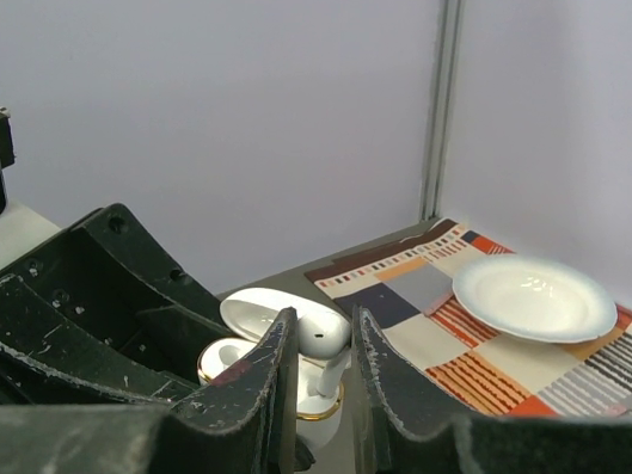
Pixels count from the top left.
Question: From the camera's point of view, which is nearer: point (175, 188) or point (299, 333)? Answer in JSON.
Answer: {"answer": "point (299, 333)"}

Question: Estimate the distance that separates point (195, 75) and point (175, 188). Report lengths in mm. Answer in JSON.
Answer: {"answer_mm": 149}

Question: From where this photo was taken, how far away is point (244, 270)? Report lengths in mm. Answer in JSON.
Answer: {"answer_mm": 762}

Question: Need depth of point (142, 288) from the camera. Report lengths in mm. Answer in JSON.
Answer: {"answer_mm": 191}

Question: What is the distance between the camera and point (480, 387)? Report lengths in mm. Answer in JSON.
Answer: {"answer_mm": 515}

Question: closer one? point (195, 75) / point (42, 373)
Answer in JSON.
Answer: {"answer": "point (42, 373)"}

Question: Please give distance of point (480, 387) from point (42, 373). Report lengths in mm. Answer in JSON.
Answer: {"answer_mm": 472}

